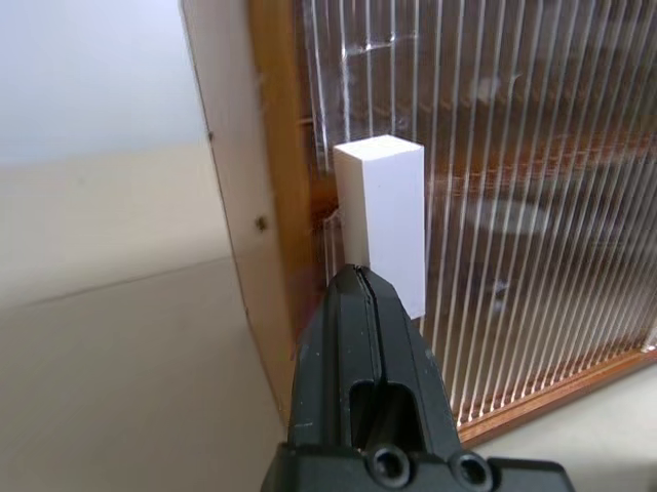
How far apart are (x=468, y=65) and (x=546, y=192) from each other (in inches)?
2.27

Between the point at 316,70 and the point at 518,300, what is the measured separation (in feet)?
0.391

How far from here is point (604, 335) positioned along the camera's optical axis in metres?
0.197

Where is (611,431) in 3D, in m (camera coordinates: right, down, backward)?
(0.135, 0.088, -0.190)

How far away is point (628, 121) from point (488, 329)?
87 mm

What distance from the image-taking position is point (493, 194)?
0.129 metres

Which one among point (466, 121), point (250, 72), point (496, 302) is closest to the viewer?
point (250, 72)

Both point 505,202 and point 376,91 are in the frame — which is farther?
point 505,202

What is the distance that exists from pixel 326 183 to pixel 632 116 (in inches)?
4.30

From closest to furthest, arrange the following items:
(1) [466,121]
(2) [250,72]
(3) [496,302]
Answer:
(2) [250,72], (1) [466,121], (3) [496,302]

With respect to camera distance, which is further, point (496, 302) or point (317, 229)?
point (496, 302)

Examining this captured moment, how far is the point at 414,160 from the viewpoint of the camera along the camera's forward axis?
0.095 meters

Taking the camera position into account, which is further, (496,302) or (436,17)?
(496,302)

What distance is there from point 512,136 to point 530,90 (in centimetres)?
1.4

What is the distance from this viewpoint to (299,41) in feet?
0.275

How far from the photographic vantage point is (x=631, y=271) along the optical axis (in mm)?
176

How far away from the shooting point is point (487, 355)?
0.158 m

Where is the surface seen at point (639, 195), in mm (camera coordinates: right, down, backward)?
(116, -20, -149)

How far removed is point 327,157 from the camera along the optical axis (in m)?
0.100

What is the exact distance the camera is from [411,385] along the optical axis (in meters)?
0.067

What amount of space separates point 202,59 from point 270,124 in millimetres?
76

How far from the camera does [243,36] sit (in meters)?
0.085

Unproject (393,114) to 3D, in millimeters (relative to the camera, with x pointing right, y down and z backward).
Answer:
(16, -33, -101)
